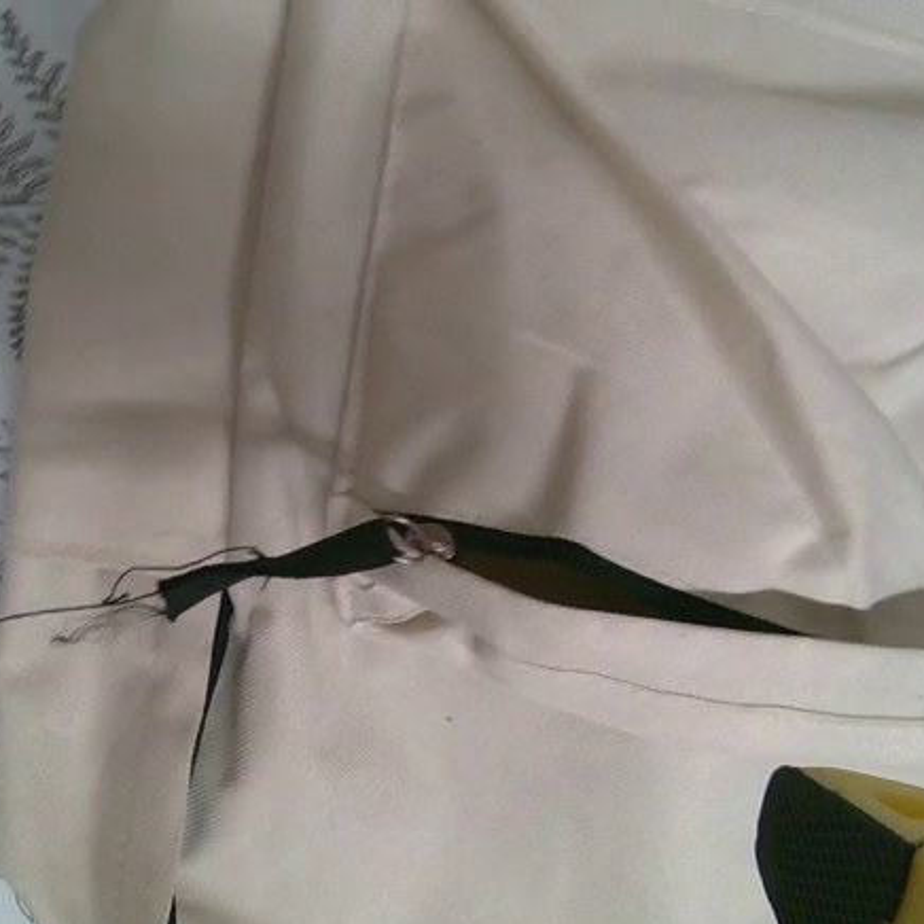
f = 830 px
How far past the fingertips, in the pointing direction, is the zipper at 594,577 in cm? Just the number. 8.7
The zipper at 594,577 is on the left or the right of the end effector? right
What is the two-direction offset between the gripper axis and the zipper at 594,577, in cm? right by 5.2 and down by 2.0
